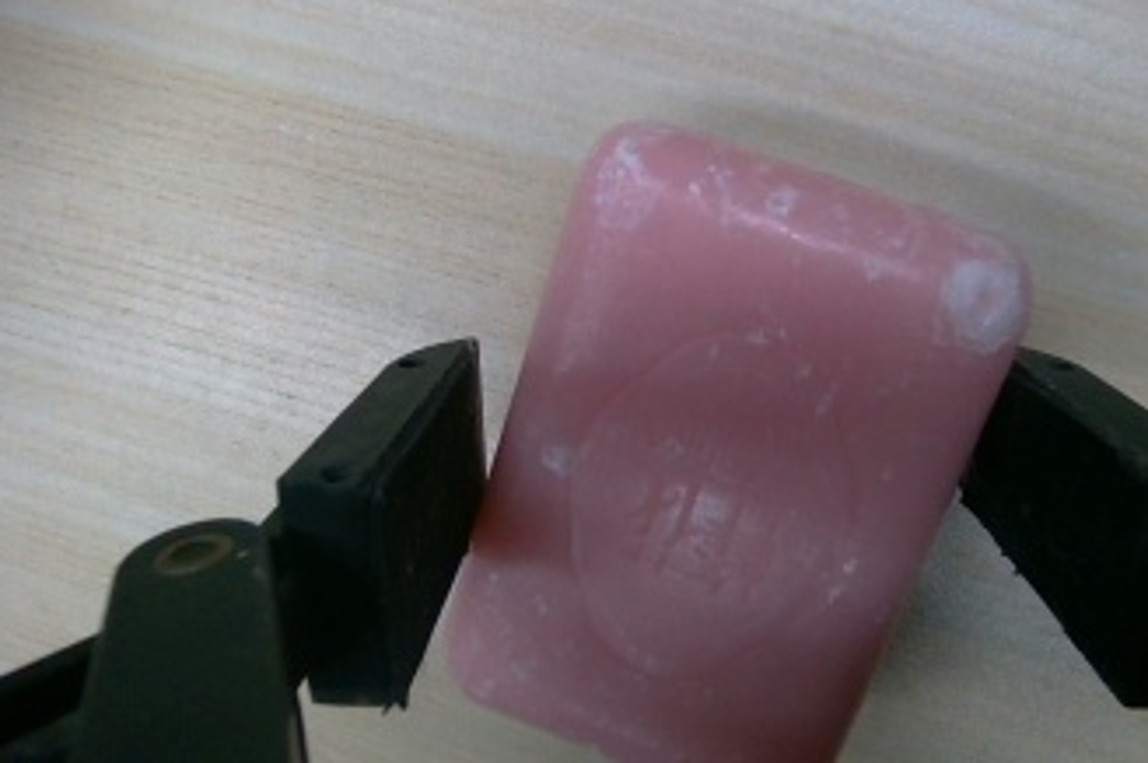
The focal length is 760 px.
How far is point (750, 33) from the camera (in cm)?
10.5
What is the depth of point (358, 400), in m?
0.08
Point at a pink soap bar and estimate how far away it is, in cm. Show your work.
Pixel: (782, 316)
Edge pixels: (517, 401), (930, 534)
Span in pixels = √((930 − 517)² + (534 − 401)²) = 434 px
True span ≈ 4.9 cm
Depth = focal length × true span ÷ span in pixels = 760 × 4.9 ÷ 434 = 8.6 cm
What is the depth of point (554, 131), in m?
0.11
